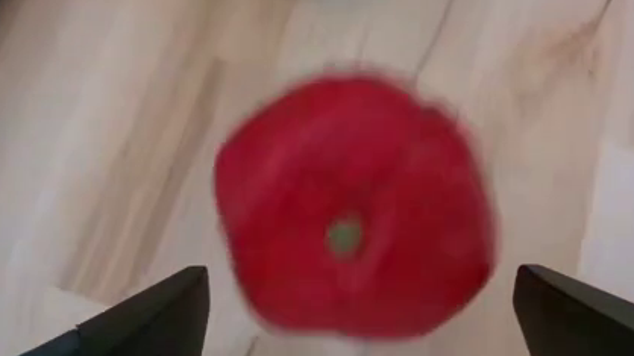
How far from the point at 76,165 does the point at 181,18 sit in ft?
0.213

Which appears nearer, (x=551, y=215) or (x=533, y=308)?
(x=533, y=308)

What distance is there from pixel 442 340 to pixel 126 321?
0.096 metres

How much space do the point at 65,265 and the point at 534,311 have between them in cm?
14.3

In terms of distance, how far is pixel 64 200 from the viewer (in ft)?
0.555

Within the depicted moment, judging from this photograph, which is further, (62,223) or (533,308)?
(62,223)

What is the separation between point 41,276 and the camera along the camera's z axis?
162 mm

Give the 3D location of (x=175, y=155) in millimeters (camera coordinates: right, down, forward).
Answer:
(-48, -8, 168)

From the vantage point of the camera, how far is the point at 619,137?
15.0 cm

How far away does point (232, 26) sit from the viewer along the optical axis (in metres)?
0.180

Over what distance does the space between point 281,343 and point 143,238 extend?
0.057 meters

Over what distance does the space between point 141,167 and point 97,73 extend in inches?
1.66

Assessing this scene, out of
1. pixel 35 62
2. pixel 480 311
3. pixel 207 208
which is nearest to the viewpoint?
pixel 480 311

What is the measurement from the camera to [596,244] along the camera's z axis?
142 mm

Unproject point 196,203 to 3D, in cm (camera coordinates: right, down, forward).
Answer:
(-4.0, 0.9, 16.2)

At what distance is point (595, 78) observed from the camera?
0.513ft

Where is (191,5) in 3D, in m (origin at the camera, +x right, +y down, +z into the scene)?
(-0.046, -0.064, 0.185)

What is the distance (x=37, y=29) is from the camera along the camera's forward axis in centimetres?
19.2

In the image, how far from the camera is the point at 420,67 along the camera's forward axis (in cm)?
16.6

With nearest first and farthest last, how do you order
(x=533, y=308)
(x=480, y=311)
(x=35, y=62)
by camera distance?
(x=533, y=308), (x=480, y=311), (x=35, y=62)

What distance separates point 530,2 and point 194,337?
15.1 centimetres

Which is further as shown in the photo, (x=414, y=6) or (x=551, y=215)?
(x=414, y=6)

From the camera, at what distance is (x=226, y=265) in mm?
155
